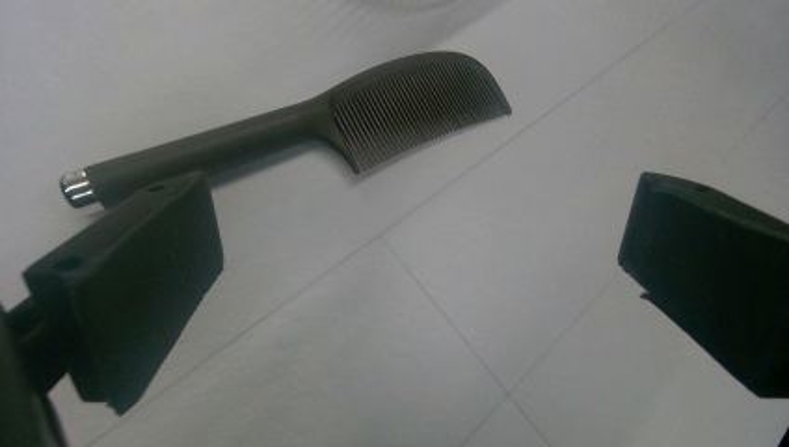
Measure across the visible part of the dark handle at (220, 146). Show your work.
Physical size ≈ 9.6 cm
Edge pixels: (93, 188), (314, 116)
Size in the image = √((314 − 93)² + (188 − 116)²) = 232 px
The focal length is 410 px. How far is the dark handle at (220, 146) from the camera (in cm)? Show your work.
Distance = focal length × physical size ÷ size in the image = 410 × 9.6 ÷ 232 = 17.0 cm
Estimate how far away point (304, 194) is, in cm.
19.4
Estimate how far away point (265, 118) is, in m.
0.19
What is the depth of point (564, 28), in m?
0.27
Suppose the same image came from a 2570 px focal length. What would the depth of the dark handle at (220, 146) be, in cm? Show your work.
Distance = focal length × physical size ÷ size in the image = 2570 × 9.6 ÷ 232 = 106.3 cm
